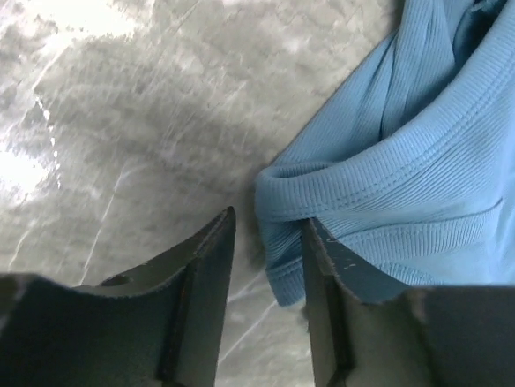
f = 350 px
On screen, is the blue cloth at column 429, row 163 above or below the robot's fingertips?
above
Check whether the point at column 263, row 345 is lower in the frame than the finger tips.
yep
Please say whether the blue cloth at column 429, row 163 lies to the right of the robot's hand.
yep
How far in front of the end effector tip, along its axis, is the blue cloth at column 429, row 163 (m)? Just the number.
0.011
